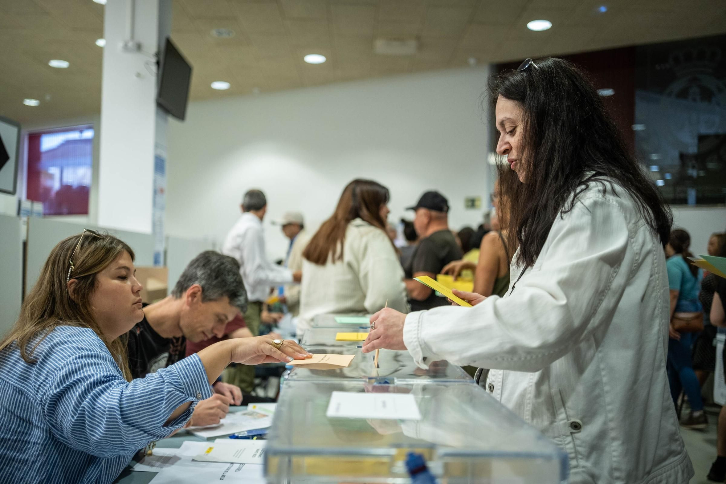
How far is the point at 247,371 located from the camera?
3.72 m

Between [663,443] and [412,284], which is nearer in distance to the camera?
[663,443]

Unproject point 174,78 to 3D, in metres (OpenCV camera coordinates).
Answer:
(-1.41, -1.22, 4.17)

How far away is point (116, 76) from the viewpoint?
3.95m

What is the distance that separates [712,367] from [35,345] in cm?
464

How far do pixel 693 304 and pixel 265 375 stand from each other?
10.6ft

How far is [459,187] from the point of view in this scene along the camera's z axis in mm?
7117

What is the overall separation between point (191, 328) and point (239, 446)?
2.08ft

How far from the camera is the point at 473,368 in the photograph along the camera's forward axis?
2789mm

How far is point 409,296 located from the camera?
3199 millimetres

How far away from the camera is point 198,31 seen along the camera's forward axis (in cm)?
530

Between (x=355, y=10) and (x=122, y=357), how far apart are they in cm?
418

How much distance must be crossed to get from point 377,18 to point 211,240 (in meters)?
3.31

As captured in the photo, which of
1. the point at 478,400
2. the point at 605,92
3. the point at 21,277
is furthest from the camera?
the point at 605,92

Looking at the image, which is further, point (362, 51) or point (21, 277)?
point (362, 51)

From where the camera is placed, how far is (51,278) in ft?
4.31

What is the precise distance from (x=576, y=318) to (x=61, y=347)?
3.31 feet

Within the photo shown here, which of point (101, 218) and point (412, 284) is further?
point (101, 218)

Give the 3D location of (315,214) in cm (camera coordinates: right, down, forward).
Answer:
(-63, -38, 752)

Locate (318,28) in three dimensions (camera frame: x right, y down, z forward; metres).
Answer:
(-0.43, -2.04, 5.32)

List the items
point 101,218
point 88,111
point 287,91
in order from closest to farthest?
point 101,218 → point 88,111 → point 287,91

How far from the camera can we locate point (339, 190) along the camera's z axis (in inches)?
295

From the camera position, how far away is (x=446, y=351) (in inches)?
38.5
